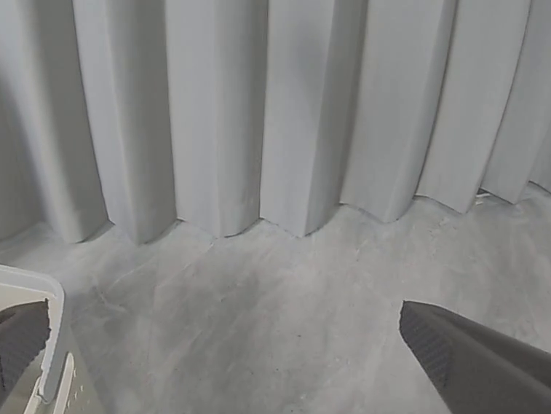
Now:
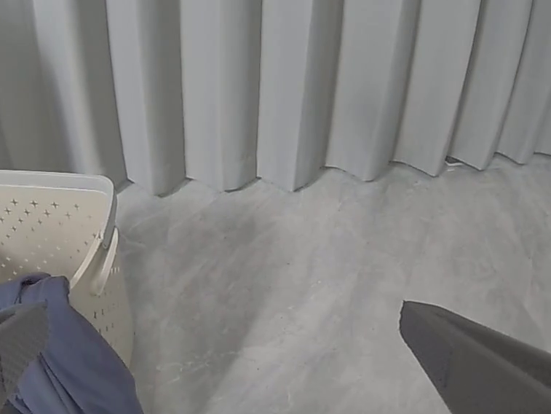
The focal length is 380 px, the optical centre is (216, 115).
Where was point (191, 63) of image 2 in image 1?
[180, 89]
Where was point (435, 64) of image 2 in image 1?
[472, 87]
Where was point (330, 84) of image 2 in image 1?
[349, 112]
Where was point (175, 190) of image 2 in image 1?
[163, 235]
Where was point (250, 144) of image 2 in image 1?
[252, 183]
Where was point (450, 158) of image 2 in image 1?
[480, 191]
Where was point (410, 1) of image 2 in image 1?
[448, 12]
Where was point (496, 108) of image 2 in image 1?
[534, 136]
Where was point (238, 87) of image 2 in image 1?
[238, 119]
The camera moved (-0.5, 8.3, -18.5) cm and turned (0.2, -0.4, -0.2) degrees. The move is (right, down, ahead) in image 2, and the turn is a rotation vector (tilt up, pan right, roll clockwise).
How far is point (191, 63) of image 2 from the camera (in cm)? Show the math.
Match in image 1: (180, 89)
Lens distortion: small
Corrected for the turn = (180, 89) rotated by (-0.2, 0.4, 0.2) degrees = (183, 90)
Shift in y = 90 - 63 = 27 px
Pixels from centre = 90 - 115 = -25 px
Depth = (focal length · move down - pixels from centre · move ahead) / shift = (380 · 8.3 - (-25) · (-18.5)) / 27 = (3154 - 462.5) / 27 = 2691.5 / 27 = 99.7 cm
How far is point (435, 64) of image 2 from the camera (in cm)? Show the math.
Match in image 1: (472, 87)
Lens distortion: too large to triangulate
Depth by eye ≈ 98.9 cm
